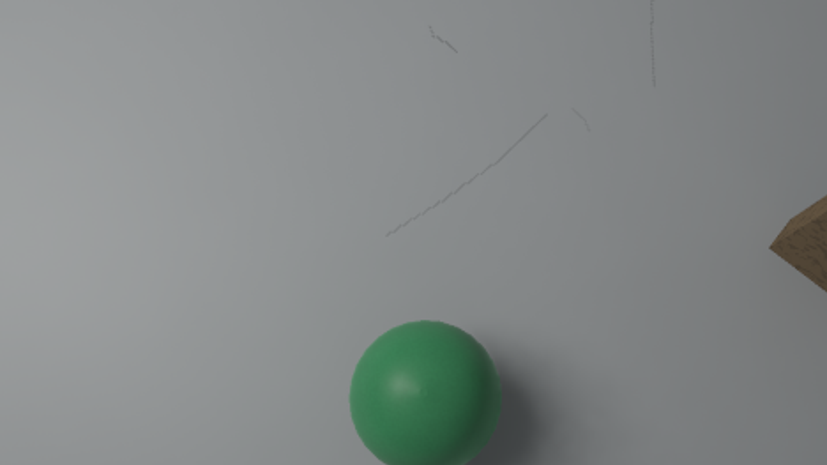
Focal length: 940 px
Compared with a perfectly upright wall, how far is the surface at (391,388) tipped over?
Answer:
Approx. 66°.
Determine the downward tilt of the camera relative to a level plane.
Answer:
Approx. 77°.
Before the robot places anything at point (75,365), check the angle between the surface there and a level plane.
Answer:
Approx. 0°.
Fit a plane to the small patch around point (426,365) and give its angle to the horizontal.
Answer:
Approx. 20°.
